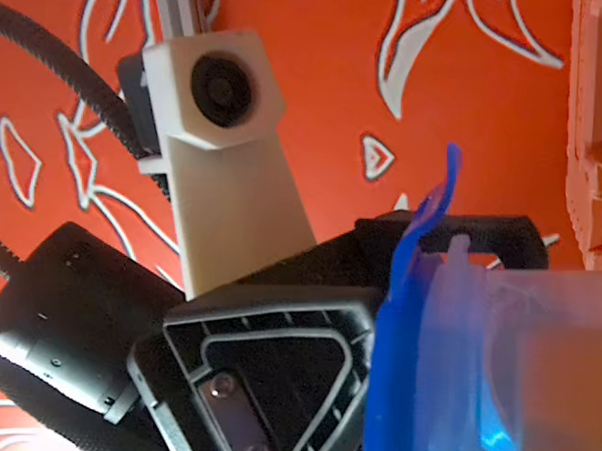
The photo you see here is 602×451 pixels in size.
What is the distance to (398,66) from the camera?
608 millimetres

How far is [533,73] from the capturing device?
0.568m

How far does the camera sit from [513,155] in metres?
0.593

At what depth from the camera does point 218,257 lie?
204 millimetres

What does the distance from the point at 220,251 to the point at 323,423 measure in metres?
0.059

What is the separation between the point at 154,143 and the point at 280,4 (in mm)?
428

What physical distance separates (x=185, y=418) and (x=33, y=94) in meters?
0.585

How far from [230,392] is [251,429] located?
1.2cm

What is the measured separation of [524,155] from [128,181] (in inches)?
16.14

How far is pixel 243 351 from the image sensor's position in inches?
7.42

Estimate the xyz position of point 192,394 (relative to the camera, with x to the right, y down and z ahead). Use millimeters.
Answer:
(-31, 49, 204)

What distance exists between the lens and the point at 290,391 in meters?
0.183

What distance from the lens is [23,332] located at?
0.950 feet

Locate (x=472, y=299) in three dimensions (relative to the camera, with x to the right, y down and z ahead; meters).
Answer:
(0.032, 0.013, 0.111)

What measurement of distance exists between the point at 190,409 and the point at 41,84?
0.580 m

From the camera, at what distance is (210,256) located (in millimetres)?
204

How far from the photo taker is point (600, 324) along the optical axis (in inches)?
4.13

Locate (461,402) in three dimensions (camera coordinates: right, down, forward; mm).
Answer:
(27, 28, 100)
